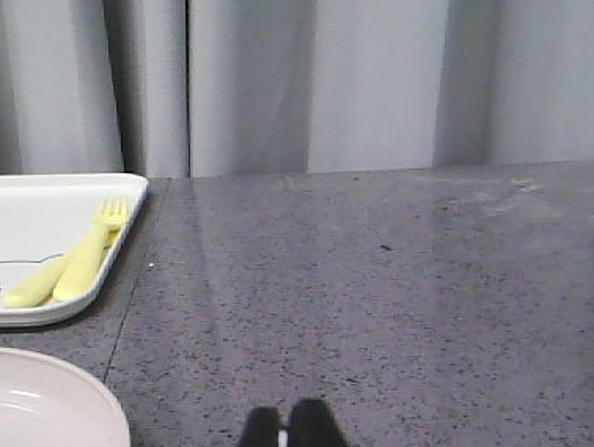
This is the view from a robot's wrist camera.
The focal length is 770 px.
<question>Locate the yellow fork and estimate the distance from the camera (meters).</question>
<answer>x=87, y=263, 0.494 m</answer>
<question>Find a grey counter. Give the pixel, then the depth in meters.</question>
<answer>x=491, y=348, 0.412 m</answer>
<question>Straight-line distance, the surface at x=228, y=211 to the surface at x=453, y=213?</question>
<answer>approximately 0.179 m</answer>
